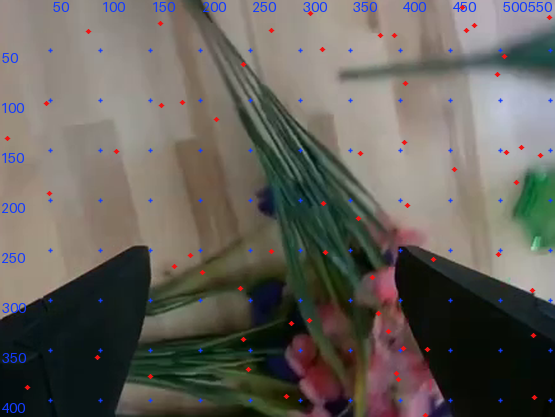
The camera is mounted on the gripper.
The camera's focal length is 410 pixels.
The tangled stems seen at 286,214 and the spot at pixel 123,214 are 9 cm apart.
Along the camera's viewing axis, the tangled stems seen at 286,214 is 25 cm out.
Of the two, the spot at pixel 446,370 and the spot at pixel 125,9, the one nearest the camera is the spot at pixel 446,370.
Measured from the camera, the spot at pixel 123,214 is 23 cm away.
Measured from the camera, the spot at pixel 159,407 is 24 cm away.
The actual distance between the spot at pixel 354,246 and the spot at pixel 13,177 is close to 20 cm.
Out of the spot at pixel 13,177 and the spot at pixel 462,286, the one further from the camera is the spot at pixel 13,177.
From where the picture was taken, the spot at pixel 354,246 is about 25 cm away.
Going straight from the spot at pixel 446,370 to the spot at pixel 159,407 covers 20 cm.
